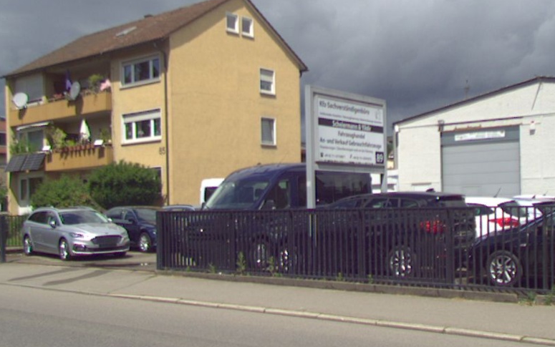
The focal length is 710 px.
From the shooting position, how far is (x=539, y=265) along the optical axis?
402 inches

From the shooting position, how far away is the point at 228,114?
121 ft

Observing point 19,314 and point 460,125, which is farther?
point 460,125

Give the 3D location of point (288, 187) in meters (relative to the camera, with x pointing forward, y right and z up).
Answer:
(17.01, 0.26, -0.34)

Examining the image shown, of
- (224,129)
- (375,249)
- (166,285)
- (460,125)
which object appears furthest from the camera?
(224,129)

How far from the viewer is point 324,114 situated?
46.1 ft

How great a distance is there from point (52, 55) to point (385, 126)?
34532mm

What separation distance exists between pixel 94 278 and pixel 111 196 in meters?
16.0

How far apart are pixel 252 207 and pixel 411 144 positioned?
67.4 ft

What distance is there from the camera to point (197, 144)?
35047 mm

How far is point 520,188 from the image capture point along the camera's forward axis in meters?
31.6

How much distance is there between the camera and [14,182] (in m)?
43.0

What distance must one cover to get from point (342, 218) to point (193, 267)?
5.85m

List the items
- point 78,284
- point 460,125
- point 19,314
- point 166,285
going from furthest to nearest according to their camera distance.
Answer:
point 460,125
point 78,284
point 166,285
point 19,314

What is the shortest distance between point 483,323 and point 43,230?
15681 mm

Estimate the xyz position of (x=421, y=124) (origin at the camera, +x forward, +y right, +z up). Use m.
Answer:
(34.89, 7.08, 2.36)

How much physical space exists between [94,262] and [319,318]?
38.0 feet

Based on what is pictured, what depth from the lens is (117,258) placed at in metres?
21.2

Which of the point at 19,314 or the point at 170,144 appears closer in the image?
the point at 19,314

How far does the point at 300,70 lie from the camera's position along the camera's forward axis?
137 feet

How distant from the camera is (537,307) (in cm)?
988

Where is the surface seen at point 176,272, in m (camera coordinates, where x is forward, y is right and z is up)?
(15.13, -2.12, -2.04)

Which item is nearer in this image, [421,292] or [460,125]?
[421,292]
